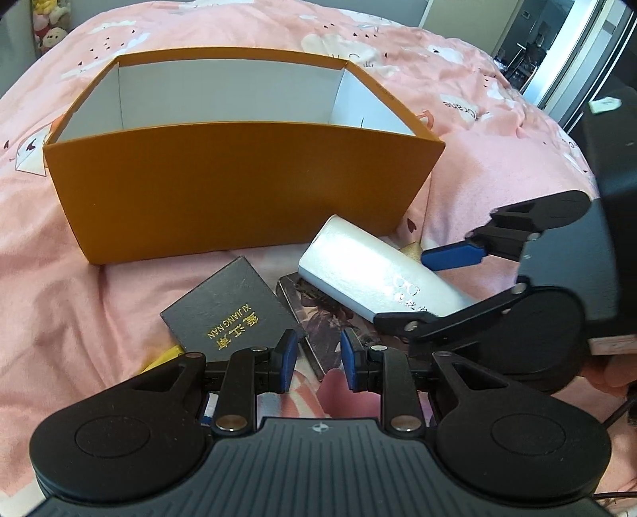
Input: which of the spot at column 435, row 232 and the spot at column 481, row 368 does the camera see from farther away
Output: spot at column 435, row 232
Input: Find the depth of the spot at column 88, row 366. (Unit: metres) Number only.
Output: 0.156
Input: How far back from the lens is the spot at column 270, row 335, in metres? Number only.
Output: 0.195
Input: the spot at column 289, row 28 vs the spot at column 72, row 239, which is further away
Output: spot at column 289, row 28
